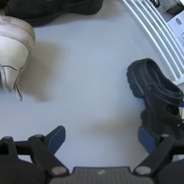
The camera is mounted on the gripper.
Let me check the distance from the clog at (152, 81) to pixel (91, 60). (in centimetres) about 15.4 centimetres
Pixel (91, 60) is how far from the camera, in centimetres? about 33.3 centimetres
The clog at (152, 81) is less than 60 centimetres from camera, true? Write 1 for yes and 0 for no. 1
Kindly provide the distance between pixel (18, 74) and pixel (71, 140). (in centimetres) about 14.8 centimetres
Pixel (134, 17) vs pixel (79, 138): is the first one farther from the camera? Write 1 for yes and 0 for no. 1
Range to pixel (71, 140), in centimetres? about 25.4 centimetres
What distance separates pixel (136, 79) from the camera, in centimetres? about 33.4 centimetres
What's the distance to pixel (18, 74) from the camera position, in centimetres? about 19.7 centimetres
